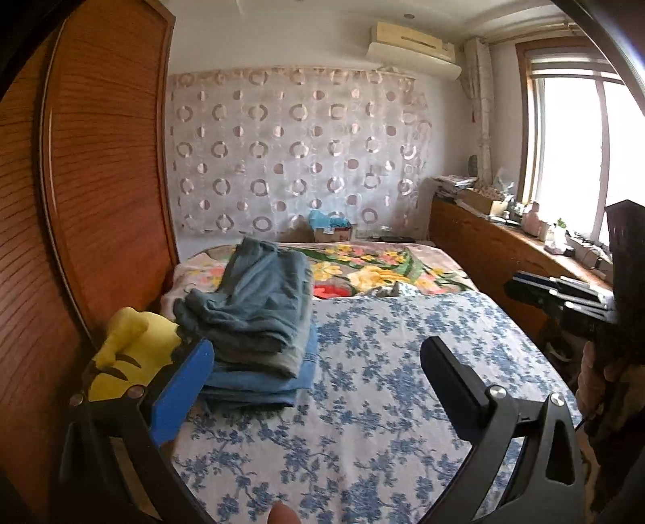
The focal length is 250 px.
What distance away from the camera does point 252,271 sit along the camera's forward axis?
1.255ft

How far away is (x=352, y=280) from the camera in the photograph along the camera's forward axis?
1.13 metres

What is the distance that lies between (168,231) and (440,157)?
2.23 m

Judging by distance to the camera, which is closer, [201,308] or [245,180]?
[201,308]

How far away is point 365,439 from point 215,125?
2133mm

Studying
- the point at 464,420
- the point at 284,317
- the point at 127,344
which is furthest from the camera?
the point at 127,344

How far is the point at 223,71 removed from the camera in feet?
4.66

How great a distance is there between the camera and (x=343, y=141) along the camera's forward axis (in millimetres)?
1827

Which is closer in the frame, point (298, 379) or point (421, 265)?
point (298, 379)

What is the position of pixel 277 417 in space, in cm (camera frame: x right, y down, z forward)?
(-5.1, 19.2, 28.6)

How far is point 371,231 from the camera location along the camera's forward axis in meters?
2.17

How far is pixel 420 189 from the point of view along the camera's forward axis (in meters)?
2.05

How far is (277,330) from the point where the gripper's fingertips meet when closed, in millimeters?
165

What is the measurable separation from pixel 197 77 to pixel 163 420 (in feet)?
7.54

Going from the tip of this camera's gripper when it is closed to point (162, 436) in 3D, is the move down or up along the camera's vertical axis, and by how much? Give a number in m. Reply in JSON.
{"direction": "down", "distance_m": 0.020}

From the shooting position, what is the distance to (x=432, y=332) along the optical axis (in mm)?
442

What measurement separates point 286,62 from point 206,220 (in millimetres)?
1519

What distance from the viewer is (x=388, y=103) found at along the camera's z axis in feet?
5.51

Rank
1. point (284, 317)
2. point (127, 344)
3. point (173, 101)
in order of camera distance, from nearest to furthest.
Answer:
point (284, 317)
point (127, 344)
point (173, 101)

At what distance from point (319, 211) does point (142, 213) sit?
1.49 meters

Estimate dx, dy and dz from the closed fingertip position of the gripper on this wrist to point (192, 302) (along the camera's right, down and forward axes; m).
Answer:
(-0.153, 0.004, 0.151)

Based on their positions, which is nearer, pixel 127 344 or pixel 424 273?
pixel 127 344

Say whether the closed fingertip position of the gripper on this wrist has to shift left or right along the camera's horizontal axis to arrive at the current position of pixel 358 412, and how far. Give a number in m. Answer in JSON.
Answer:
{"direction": "right", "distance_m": 0.057}

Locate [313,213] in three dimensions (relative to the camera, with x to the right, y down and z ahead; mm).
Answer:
(-23, -491, 2072)

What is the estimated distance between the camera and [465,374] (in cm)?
7.4

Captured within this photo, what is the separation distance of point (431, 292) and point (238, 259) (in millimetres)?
932

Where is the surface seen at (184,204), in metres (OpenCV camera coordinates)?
(-1.143, -0.579, 1.901)
